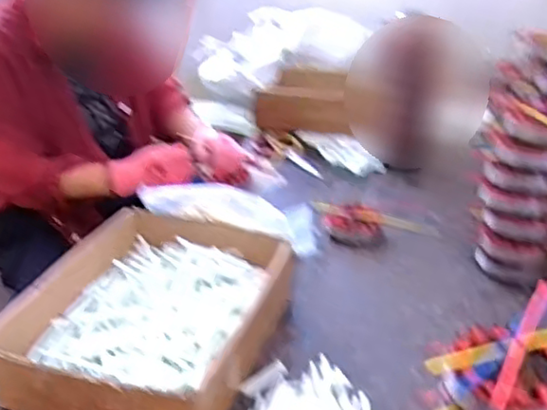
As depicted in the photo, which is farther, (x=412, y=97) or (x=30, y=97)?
(x=412, y=97)

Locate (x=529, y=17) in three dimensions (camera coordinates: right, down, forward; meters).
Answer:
(0.807, -0.591, 2.049)

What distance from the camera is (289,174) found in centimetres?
117.1

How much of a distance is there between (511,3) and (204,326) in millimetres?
1764

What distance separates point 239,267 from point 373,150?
0.498 metres

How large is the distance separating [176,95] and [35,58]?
1.047 feet

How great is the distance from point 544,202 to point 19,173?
0.869 m

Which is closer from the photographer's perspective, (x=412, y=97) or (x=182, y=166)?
(x=182, y=166)

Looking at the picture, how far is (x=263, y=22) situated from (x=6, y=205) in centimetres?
87.1

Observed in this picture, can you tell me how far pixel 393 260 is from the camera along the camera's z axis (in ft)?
3.104

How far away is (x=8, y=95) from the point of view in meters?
1.068

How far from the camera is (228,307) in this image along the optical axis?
0.748 meters

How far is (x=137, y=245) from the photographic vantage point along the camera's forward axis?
844 millimetres

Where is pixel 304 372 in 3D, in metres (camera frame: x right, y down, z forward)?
(0.034, 0.181, 0.690)

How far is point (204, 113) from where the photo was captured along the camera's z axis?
151.4cm

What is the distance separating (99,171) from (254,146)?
0.318 m

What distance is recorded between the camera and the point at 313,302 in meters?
0.816

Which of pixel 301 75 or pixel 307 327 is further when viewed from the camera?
pixel 301 75

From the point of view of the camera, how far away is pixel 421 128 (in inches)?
49.04

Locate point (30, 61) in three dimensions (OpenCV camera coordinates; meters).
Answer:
(-0.415, -0.246, 1.067)

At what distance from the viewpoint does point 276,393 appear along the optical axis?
673 millimetres

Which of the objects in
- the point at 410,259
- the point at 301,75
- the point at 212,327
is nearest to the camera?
the point at 212,327

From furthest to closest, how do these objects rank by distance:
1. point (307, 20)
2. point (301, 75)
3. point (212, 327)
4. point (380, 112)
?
point (307, 20) → point (301, 75) → point (380, 112) → point (212, 327)
